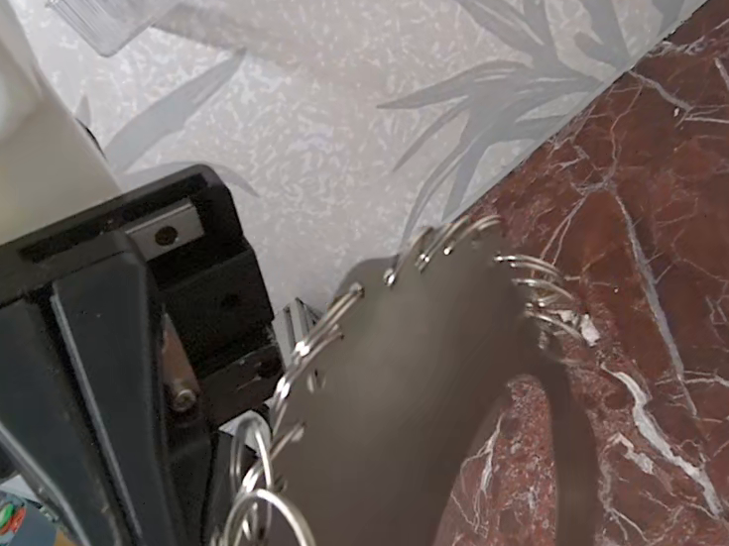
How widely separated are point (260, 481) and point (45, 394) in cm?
4.8

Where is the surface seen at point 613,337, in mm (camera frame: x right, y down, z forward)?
(184, 44, 485)

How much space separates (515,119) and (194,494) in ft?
2.15

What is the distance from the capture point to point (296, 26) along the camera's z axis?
2.163 feet

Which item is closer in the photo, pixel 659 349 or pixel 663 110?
pixel 659 349

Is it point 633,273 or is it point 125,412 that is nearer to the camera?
point 125,412

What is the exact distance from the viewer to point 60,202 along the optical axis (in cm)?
17.5

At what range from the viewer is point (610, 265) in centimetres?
52.6

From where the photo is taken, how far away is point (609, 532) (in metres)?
0.41

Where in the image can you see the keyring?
[403,377]

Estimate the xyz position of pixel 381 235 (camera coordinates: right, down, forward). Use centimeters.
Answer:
(2.2, -4.3, 78.9)

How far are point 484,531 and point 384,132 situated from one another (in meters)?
0.41

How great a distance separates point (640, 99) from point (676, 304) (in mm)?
236

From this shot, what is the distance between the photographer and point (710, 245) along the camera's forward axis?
18.68 inches

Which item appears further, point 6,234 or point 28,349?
point 6,234

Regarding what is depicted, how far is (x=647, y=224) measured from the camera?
0.52m

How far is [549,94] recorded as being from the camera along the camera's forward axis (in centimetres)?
74.2

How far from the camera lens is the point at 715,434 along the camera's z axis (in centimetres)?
39.7
